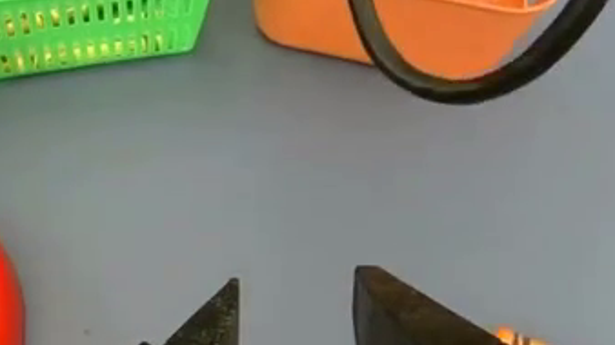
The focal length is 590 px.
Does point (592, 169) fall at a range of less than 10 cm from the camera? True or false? False.
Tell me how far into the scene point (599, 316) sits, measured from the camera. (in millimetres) 258 mm.
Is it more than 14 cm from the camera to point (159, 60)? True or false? True.
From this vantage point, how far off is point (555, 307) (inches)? 10.1 in.
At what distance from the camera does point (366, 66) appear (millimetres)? 332 mm.
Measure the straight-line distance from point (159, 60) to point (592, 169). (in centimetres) 22.5 cm.
